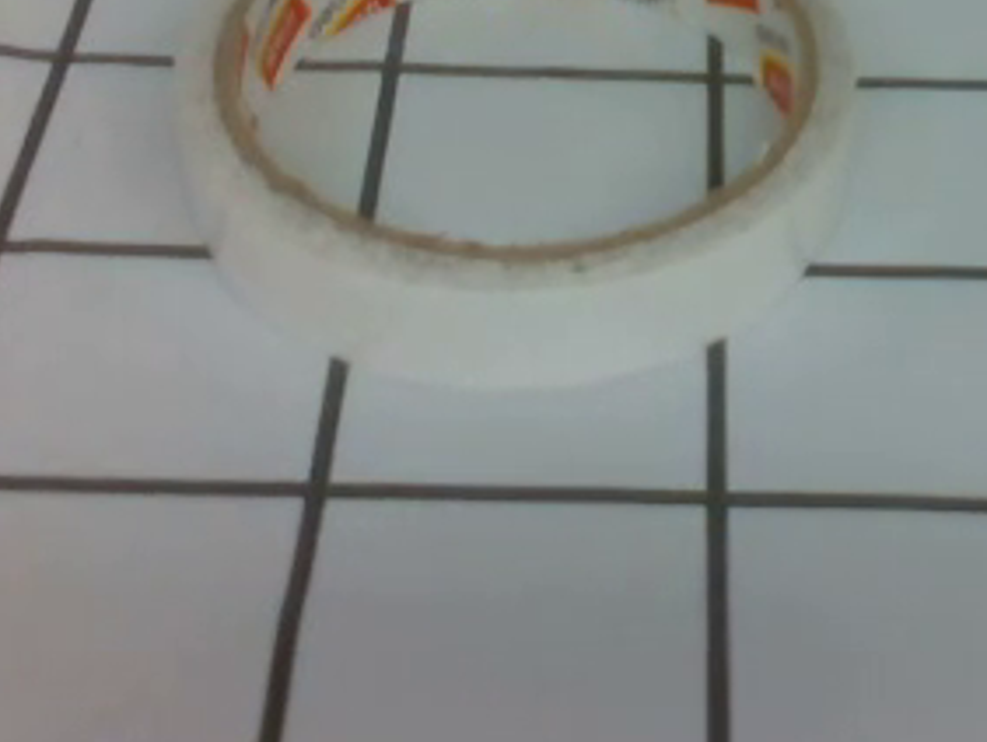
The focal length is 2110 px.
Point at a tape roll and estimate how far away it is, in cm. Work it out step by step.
Pixel: (411, 302)
Edge pixels: (180, 129), (848, 129)
Size in the image = 848 - 180 = 668 px
True size ≈ 9.5 cm
Depth = focal length * true size / size in the image = 2110 * 9.5 / 668 = 30.0 cm
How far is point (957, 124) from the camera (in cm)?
33.4
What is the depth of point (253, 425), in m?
0.281
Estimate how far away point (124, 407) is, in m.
0.282
